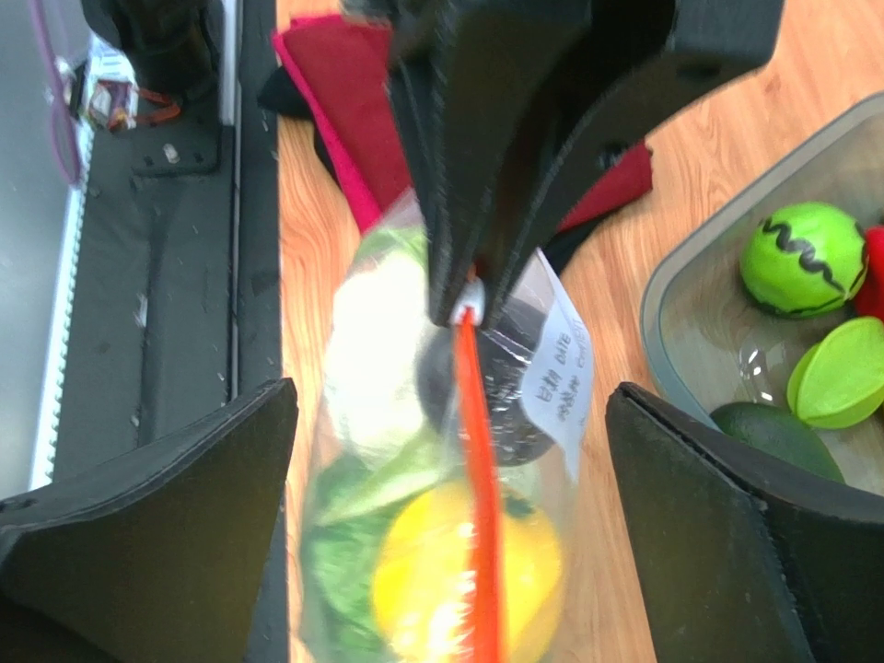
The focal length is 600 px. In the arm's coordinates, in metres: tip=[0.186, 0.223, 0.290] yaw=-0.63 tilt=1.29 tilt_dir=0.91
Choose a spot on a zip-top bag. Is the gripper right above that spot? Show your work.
Zip-top bag: pixel (555, 380)
Where the gripper would land: (435, 439)
Error right in the picture ≈ 0.041 m
Error up in the picture ≈ 0.021 m
Picture right, in the arm's axes = (cos(yaw), sin(yaw)) = (cos(-0.63), sin(-0.63)) = (0.808, -0.589)
Picture up, in the arm's axes = (-sin(yaw), cos(yaw)) = (0.589, 0.808)
Move = error right · picture right + error up · picture up = 0.041 · (0.808, -0.589) + 0.021 · (0.589, 0.808) = (0.045, -0.007) m
New position = tip + move = (0.186, 0.223) + (0.045, -0.007) = (0.231, 0.216) m
Length of the move = √(0.045² + (-0.007)²) = 0.046 m
Lined up (within 0.02 m)? 0.046 ≥ 0.02, so no
